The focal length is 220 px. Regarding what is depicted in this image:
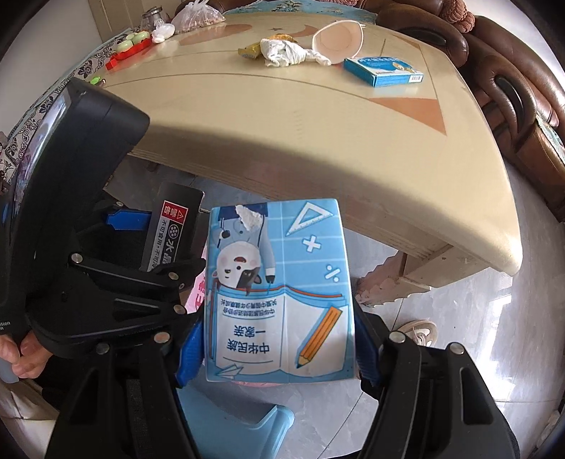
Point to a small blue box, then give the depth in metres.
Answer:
(383,69), 0.206 metres

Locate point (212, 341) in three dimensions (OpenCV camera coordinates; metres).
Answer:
(-0.029, 0.046, 0.078)

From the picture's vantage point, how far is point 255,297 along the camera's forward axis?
8.5 cm

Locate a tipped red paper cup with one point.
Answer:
(337, 38)

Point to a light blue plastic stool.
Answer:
[231, 429]

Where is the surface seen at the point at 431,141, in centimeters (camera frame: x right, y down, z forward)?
(15.4, -9.2, 17.5)

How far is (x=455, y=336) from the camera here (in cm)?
47.2

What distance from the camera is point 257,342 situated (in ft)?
0.252

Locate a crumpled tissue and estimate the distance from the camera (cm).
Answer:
(285, 54), 22.0 cm

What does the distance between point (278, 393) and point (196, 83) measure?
67.4cm

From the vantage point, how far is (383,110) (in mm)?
194

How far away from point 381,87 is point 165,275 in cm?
30.5

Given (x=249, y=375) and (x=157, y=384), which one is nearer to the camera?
(x=157, y=384)

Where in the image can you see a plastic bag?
[197,16]

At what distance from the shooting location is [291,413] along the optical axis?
1.378 ft

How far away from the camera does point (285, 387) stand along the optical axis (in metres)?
0.463

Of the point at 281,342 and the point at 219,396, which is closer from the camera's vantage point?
the point at 281,342

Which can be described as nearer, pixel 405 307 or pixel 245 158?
pixel 245 158

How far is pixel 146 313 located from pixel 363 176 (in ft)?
0.553

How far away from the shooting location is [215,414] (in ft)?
0.853

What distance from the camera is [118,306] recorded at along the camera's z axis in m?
0.075

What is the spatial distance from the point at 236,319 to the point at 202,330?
0.017m

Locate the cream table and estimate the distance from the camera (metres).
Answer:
(318, 132), 0.176 metres
